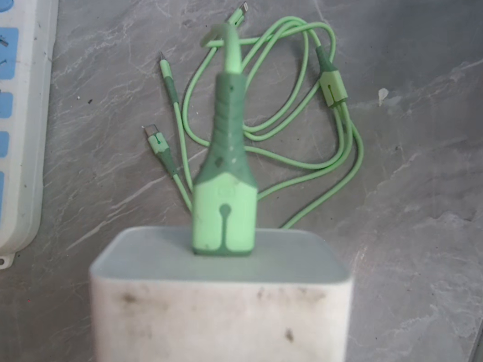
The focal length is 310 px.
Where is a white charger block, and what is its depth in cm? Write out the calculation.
Location: (220, 336)
Edge pixels: (95, 349), (345, 349)
Size in the image = 345 − 95 = 250 px
Physical size ≈ 5.0 cm
Depth = focal length × physical size / size in the image = 310 × 5.0 / 250 = 6.2 cm
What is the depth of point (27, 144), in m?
0.197
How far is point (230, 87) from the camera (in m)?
0.064
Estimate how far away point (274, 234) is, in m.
0.081
